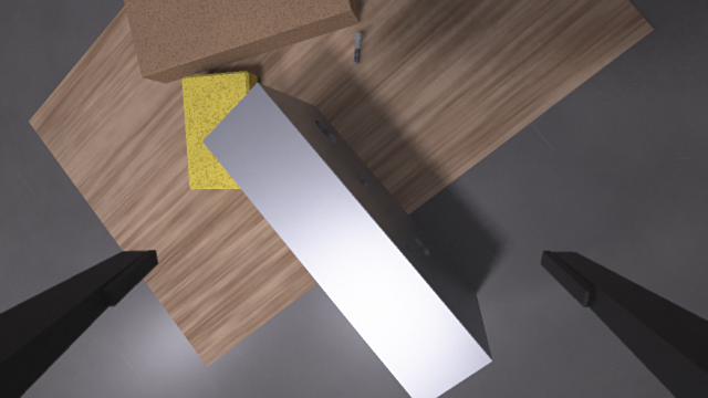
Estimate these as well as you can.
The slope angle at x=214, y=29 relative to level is 0°.
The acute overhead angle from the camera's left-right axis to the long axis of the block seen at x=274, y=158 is 49°.
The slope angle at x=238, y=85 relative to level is 0°.
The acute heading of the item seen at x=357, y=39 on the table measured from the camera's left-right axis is 85°.
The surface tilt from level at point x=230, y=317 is 0°.
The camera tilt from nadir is 15°.
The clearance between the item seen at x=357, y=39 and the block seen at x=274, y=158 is 0.05 metres.
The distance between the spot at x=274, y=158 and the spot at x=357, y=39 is 0.14 metres.
